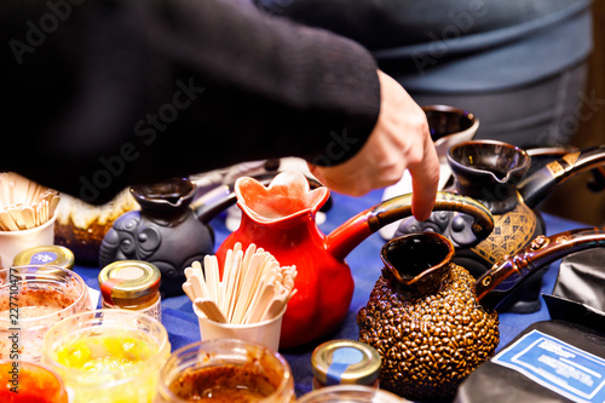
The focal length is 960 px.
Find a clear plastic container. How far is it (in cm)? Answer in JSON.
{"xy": [225, 374], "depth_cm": 62.2}
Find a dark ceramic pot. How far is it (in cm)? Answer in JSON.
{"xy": [160, 232], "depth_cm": 81.1}
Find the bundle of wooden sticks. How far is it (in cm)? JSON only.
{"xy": [241, 286], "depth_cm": 68.0}
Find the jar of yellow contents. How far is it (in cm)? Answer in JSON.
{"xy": [108, 355], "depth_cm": 66.3}
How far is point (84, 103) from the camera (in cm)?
53.3
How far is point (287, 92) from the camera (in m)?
0.561
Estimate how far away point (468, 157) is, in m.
0.815
